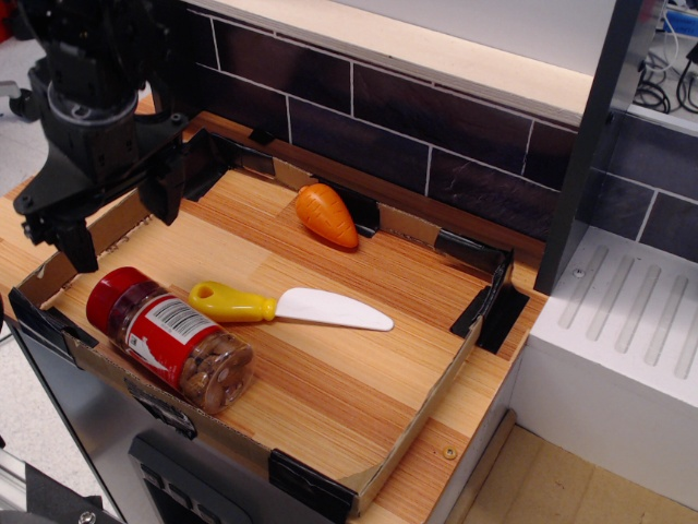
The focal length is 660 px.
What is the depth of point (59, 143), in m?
0.340
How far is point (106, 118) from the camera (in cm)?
30.1
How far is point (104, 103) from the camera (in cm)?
29.6
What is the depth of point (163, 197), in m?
0.390
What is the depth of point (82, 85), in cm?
29.2
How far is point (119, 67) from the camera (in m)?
0.291
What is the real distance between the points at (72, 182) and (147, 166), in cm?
4.8
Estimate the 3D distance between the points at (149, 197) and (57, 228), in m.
0.077
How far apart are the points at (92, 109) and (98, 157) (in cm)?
2.8
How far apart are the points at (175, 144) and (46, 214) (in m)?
0.079
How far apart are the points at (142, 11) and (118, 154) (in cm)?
8.1
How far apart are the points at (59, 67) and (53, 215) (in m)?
0.080
